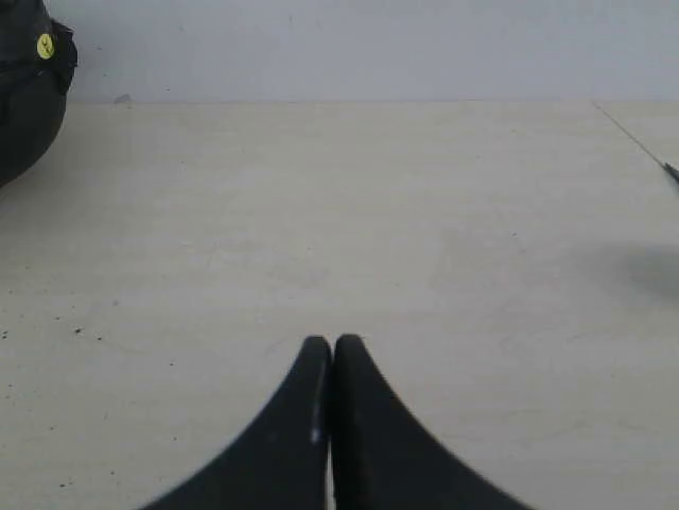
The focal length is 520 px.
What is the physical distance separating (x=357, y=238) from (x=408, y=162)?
0.143m

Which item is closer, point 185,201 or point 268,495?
point 268,495

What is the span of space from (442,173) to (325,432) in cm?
45.1

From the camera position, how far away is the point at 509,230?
43.7 centimetres

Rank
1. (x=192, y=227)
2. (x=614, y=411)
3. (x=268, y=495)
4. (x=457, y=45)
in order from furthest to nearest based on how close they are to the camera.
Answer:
(x=457, y=45) > (x=192, y=227) > (x=614, y=411) > (x=268, y=495)

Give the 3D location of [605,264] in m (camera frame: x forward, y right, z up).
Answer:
(0.402, 0.204, -0.024)

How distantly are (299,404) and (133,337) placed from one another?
287 mm

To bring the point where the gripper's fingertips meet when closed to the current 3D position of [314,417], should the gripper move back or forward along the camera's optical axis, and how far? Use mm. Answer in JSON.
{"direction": "back", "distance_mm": 37}

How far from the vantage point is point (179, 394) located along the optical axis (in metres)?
0.303

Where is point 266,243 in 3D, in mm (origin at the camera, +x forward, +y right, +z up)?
(421, -57, -9)

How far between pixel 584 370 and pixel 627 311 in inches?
2.77

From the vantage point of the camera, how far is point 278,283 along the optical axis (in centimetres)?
38.2

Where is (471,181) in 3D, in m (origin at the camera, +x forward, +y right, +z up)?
(0.503, 0.129, 0.049)

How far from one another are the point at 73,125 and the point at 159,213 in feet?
0.737

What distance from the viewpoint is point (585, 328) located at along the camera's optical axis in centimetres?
34.8

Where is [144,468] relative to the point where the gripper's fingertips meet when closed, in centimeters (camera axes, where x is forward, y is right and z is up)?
(14.7, -9.7, -8.8)

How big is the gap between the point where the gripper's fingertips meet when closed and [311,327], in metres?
0.229

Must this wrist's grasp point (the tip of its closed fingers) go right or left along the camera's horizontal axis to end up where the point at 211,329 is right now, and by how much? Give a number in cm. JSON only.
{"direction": "left", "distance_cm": 8.3}

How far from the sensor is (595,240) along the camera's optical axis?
0.427 metres

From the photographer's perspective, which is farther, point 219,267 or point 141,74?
point 141,74

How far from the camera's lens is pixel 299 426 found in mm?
80

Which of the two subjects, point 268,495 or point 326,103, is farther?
point 326,103

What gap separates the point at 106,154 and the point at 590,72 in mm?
562

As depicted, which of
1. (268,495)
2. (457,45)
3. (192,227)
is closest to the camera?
(268,495)

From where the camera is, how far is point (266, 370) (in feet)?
1.043

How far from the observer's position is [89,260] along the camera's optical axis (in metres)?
0.406

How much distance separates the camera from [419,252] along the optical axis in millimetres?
413
